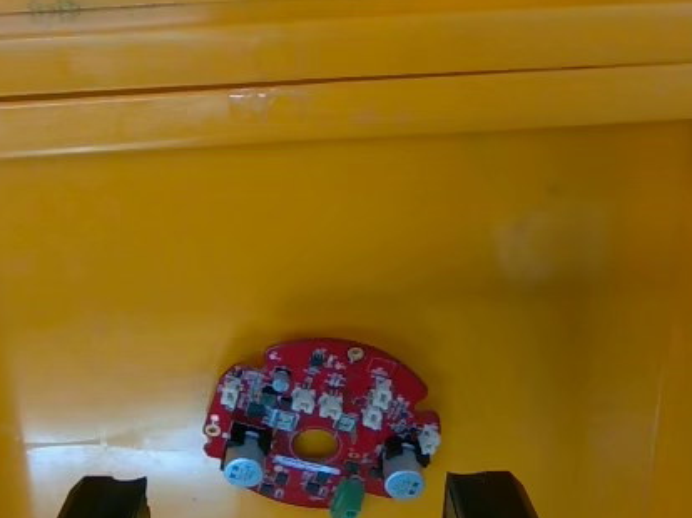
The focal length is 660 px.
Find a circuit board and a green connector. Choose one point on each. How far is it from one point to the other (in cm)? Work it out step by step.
Circuit board: pixel (361, 401), depth ≈ 25.3 cm
Green connector: pixel (346, 502), depth ≈ 26.9 cm
Offset in the image plane ≈ 4.7 cm
Depth offset = 26.9 − 25.3 = 1.6 cm
Total distance = √(offset in the image plane² + depth offset²) = √(4.7² + 1.6²) = 5.0 cm
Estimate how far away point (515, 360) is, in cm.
26.8
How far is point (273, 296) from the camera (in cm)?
25.6
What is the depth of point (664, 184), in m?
0.25
